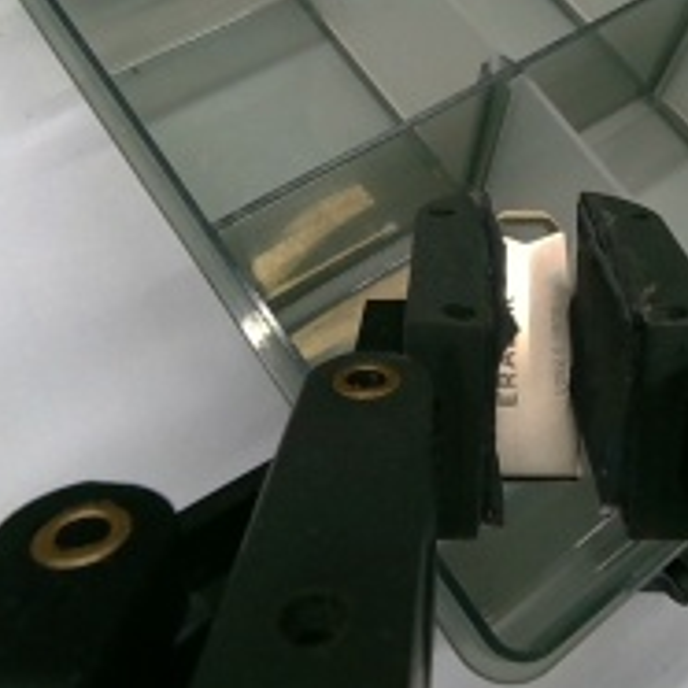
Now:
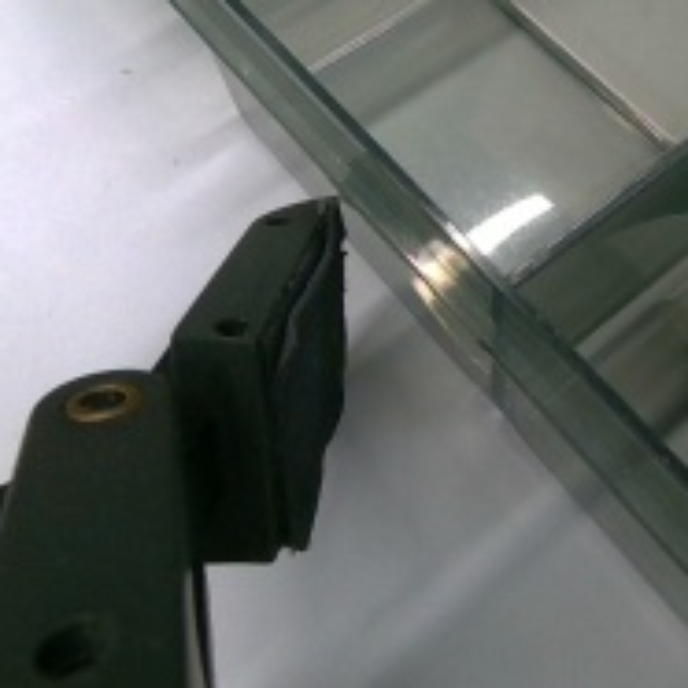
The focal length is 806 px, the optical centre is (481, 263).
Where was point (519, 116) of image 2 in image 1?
[315, 110]
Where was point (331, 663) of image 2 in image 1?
hidden
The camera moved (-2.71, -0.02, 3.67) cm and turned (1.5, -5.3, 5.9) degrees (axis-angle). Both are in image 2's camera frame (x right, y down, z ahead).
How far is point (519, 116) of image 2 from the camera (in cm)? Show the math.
Same point in image 1: (315, 110)
Lens distortion: small
Without the rotation = (315, 110) rotated by (-1.5, 5.3, -5.9) degrees = (379, 148)
Shift in x = 379 − 519 = -140 px
Pixels from centre = 379 − 481 = -102 px
Depth = (focal length × move right − pixels from centre × move ahead) / shift = (806 × (-2.71) − (-102) × 3.67) / (-140) = (-2184.26 − (-374.34)) / (-140) = -1809.92 / (-140) = 12.9 cm
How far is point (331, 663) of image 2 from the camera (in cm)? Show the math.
Same point in image 1: hidden, so can't triangulate
Estimated depth ≈ 9.4 cm
